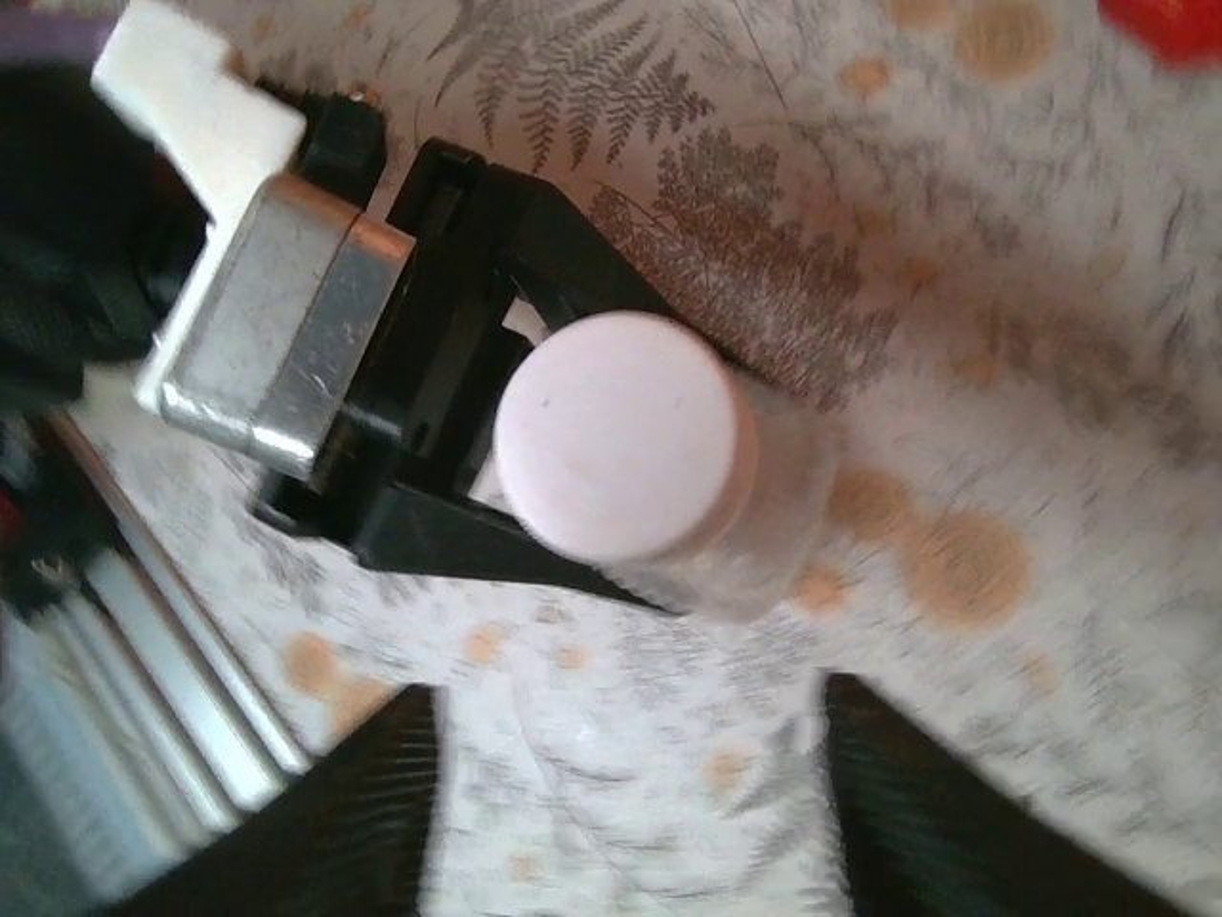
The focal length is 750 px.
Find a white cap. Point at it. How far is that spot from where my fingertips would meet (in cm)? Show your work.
Where the fingertips would meet: pixel (629, 714), depth ≈ 9.6 cm
White cap: pixel (617, 436), depth ≈ 11.3 cm
Forward = object depth − fingertip depth = 11.3 − 9.6 = 1.7 cm
Right of the fingertips ≈ -0.1 cm
Down from the fingertips ≈ -3.6 cm
Straight-line distance = √(forward² + right² + down²) = √(1.7² + (-0.1)² + (-3.6)²) = 4.0 cm
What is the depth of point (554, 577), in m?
0.172
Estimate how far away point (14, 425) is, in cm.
39.4
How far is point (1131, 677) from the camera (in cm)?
26.2
